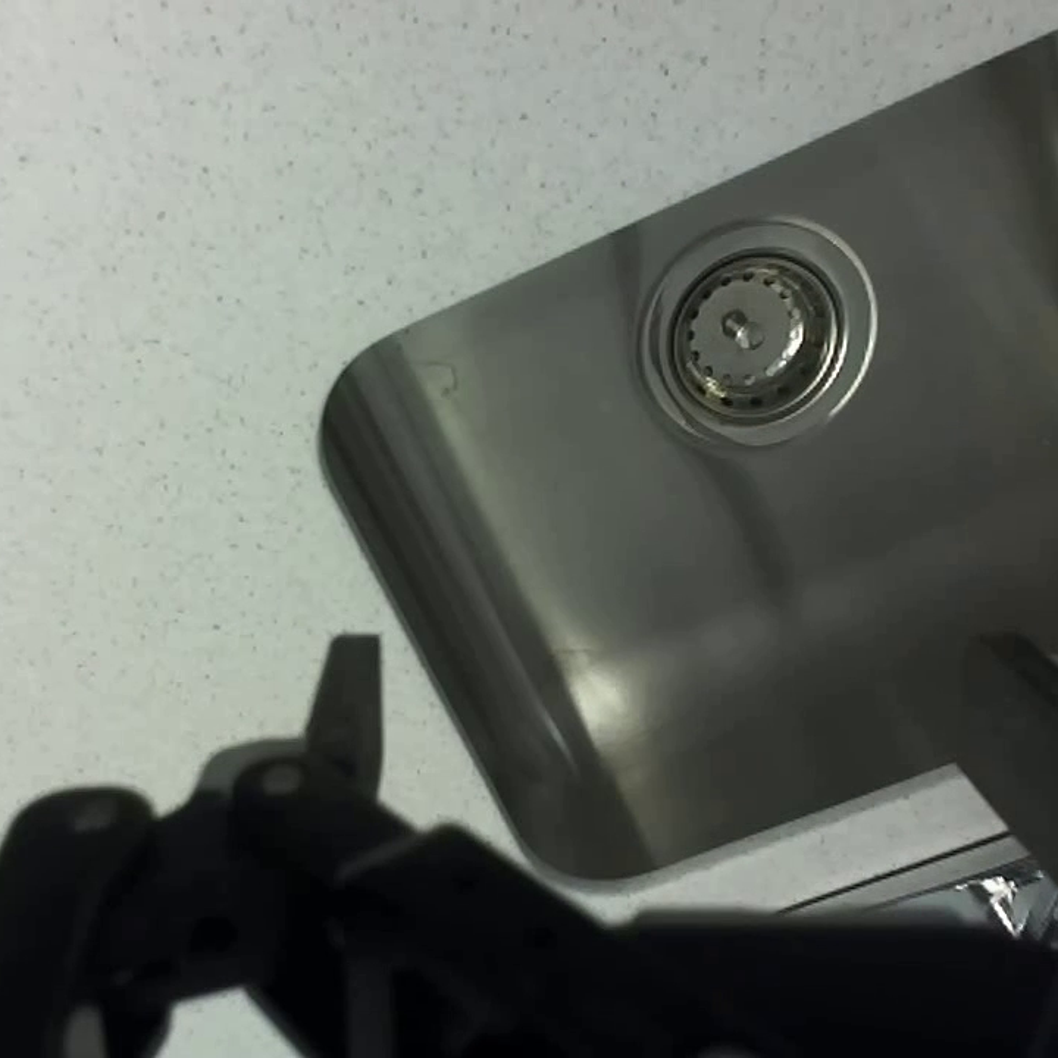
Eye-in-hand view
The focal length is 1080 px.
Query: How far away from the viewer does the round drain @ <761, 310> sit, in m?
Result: ~0.547 m
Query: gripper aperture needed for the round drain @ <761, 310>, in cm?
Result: ~11.6 cm
